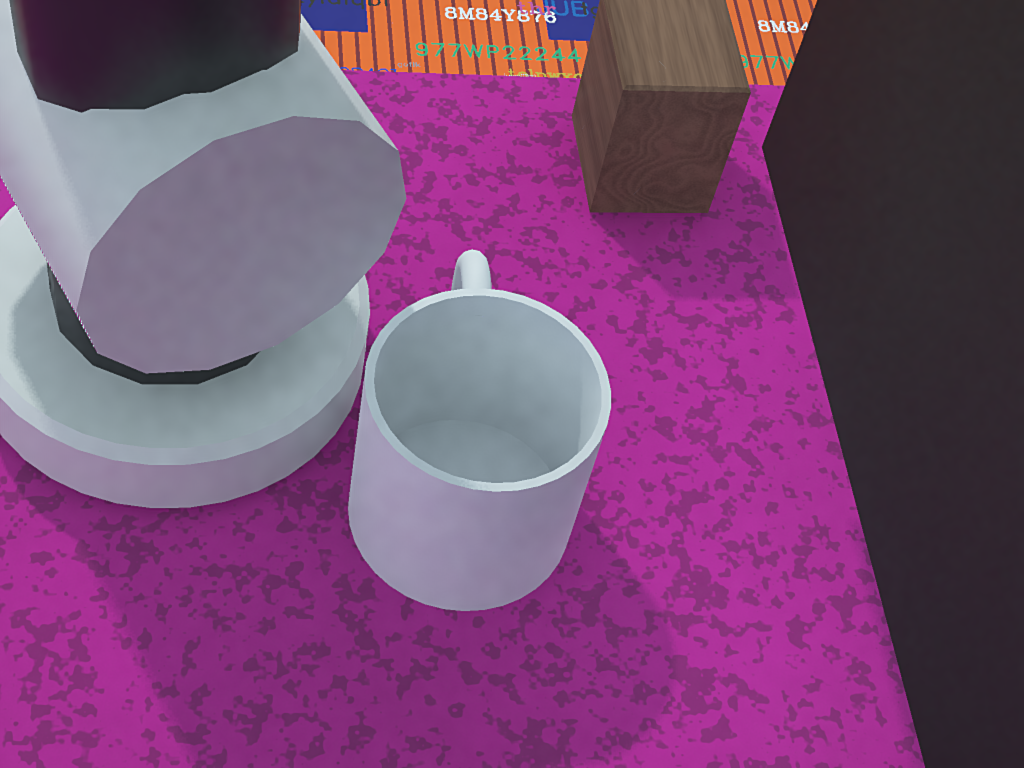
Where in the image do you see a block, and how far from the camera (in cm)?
(658, 105), 64.3 cm

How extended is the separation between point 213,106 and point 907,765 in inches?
12.28

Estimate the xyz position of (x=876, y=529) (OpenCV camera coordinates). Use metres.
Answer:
(0.101, 0.040, 0.472)

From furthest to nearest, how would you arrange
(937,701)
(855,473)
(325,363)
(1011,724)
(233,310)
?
(325,363)
(233,310)
(855,473)
(937,701)
(1011,724)

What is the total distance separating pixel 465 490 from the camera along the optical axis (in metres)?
0.516

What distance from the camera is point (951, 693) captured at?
42.5 cm

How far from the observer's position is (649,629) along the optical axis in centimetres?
58.3

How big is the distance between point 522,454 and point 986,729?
0.789ft

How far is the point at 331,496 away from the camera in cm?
59.6

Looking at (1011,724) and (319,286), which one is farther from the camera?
(319,286)

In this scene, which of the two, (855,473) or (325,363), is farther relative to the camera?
(325,363)

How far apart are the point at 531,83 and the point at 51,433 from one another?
27.6 cm

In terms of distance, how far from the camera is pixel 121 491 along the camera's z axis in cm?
57.1

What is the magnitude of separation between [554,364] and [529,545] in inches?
2.50

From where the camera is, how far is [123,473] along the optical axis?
56.2cm

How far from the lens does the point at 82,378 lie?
1.861ft

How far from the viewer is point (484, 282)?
0.573 meters

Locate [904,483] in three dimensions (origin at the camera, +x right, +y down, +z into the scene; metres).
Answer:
(0.104, 0.026, 0.453)
